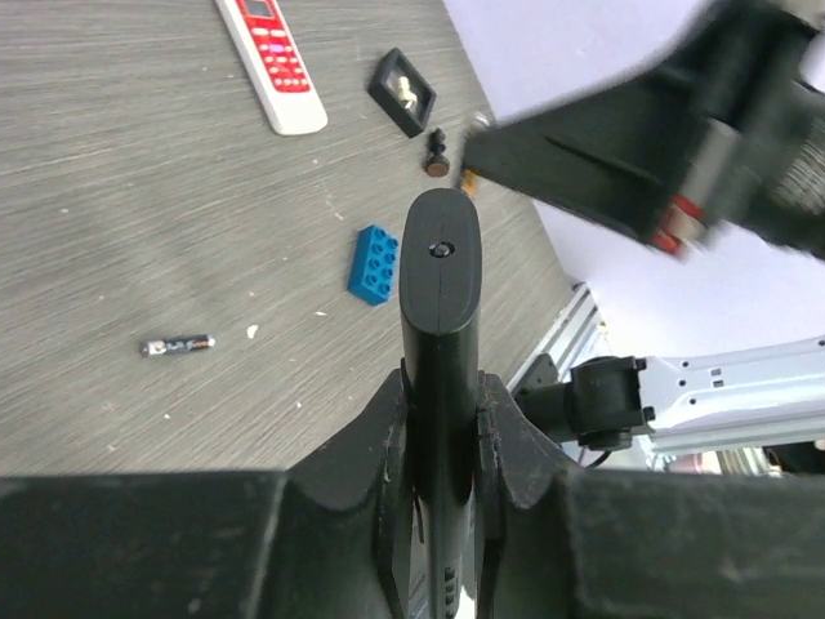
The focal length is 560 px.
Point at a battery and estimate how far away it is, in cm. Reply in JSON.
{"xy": [182, 344], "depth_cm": 34.2}
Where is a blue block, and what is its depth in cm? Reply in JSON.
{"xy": [375, 248], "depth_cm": 48.0}
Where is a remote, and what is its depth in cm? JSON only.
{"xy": [266, 45], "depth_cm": 44.9}
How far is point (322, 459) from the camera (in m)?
0.086
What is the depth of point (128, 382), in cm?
31.8
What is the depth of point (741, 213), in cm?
21.8
